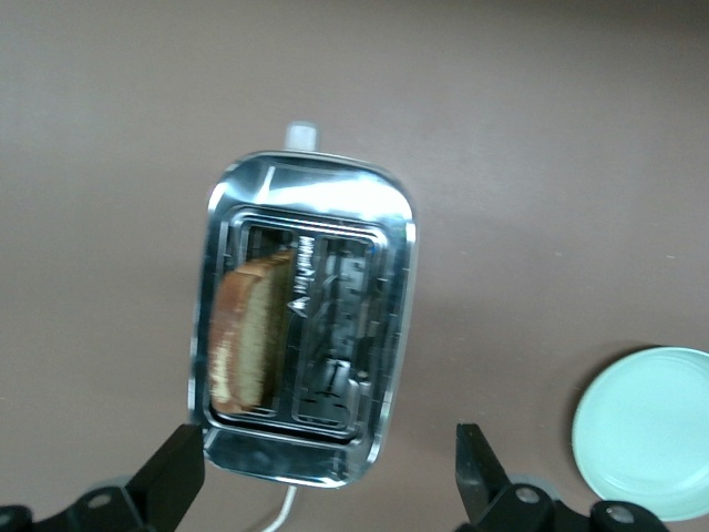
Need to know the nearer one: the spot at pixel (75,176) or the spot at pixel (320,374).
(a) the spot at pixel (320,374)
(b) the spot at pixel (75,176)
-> a
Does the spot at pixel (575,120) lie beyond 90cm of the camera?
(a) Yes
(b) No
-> b
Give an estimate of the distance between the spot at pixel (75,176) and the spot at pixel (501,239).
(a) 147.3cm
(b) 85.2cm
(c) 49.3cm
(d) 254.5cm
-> c
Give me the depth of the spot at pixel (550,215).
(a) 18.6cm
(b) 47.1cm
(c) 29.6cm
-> b
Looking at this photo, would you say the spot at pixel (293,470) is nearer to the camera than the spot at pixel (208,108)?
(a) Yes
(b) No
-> a
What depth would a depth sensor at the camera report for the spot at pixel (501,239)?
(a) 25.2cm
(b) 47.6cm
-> b
